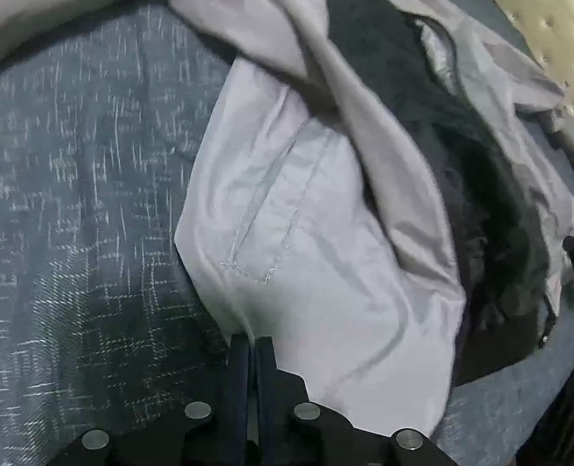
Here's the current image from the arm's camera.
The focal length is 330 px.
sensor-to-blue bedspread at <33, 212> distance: 118 mm
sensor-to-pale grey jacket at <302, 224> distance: 159 mm
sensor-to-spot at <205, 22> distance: 192 mm
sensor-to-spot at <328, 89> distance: 198 mm
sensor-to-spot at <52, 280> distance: 115 mm
